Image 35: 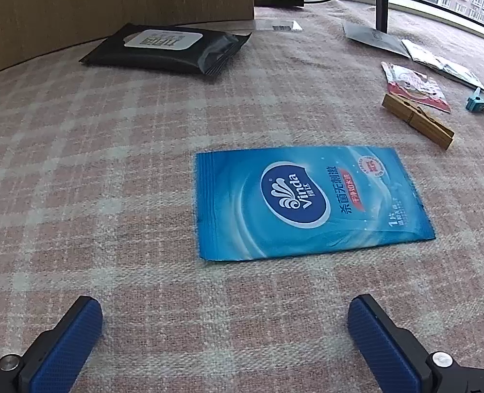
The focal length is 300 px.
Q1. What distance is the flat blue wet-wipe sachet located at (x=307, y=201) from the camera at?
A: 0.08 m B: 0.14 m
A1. B

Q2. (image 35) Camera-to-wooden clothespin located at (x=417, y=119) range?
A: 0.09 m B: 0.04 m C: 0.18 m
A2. C

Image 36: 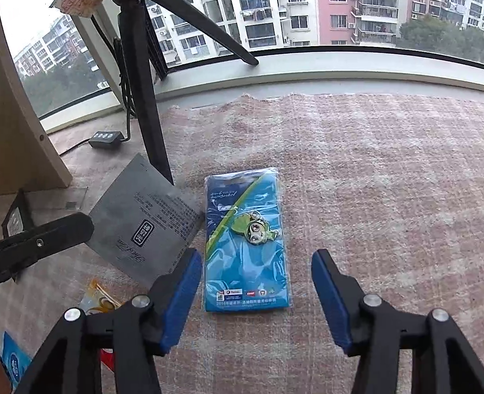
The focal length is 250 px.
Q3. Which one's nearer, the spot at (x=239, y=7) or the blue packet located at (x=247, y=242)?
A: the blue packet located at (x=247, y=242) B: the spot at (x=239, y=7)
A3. A

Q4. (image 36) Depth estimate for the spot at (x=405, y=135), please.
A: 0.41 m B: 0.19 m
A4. B

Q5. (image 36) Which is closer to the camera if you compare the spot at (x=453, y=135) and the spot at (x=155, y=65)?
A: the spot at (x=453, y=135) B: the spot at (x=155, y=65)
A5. A

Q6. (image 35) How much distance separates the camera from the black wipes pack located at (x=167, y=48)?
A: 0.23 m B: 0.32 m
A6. A

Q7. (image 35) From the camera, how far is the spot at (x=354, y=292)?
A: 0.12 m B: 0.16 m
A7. A

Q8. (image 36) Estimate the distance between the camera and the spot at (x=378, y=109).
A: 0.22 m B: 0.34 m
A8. A

